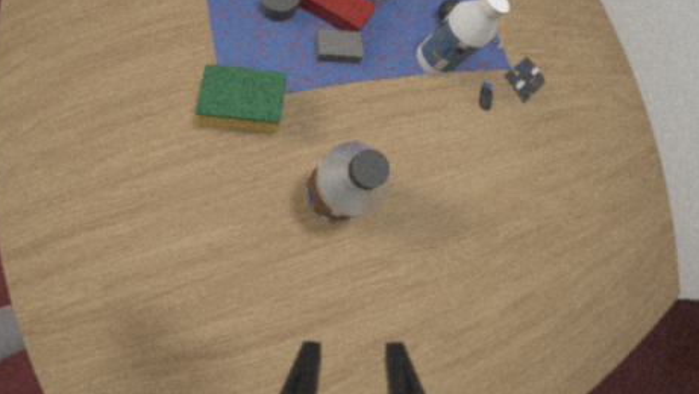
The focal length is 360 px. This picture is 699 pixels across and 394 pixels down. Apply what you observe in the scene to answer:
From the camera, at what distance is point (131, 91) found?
1.134 feet

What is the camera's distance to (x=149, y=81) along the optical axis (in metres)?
0.35

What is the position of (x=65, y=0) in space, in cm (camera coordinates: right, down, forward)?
(-38.9, -27.9, 32.8)

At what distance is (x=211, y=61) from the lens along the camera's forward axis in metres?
0.38

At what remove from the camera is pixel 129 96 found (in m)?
0.34

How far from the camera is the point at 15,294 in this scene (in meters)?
0.27

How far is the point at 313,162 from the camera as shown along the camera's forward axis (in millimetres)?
393

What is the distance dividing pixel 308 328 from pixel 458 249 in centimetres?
20.7

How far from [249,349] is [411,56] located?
411 millimetres

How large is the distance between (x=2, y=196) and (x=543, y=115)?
77.2 cm

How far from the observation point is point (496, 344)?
427 mm

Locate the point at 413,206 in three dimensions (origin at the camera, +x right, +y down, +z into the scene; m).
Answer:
(0.076, 0.011, 0.418)

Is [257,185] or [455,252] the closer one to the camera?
[257,185]

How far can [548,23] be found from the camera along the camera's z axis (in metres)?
0.55

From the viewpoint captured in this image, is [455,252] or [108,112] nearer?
[108,112]

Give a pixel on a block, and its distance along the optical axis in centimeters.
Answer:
(338,46), 39.7 centimeters

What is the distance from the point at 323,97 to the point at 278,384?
33.1 centimetres

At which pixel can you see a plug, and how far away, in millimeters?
[485, 96], 462 millimeters

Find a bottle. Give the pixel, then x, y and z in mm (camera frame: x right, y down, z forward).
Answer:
[347,182], at (-1, -11, 280)

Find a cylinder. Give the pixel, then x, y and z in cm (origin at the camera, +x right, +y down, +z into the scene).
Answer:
(279,2), at (-8.4, -23.6, 38.1)

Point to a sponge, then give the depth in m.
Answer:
(241,97), 0.342 m
